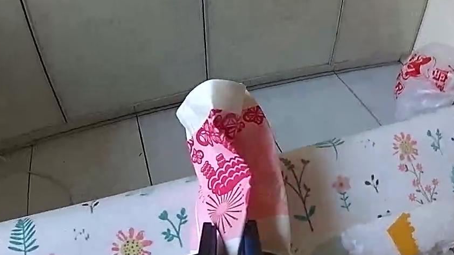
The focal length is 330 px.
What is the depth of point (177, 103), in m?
0.92
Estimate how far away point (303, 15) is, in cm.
82.9
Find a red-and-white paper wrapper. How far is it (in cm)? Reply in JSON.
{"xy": [231, 139], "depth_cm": 13.2}
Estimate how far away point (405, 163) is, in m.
0.19
